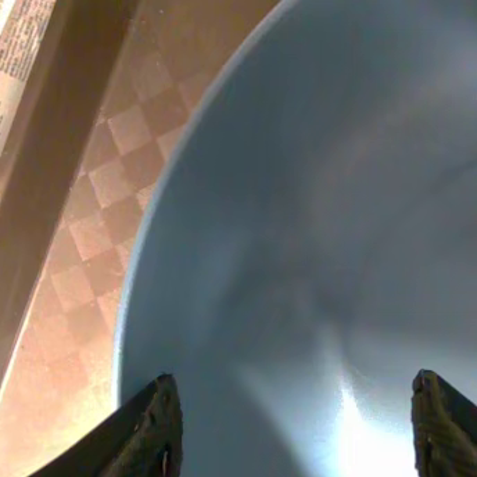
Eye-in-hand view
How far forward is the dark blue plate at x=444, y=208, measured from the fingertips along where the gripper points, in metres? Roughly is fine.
0.04
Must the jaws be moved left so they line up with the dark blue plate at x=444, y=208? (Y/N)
N
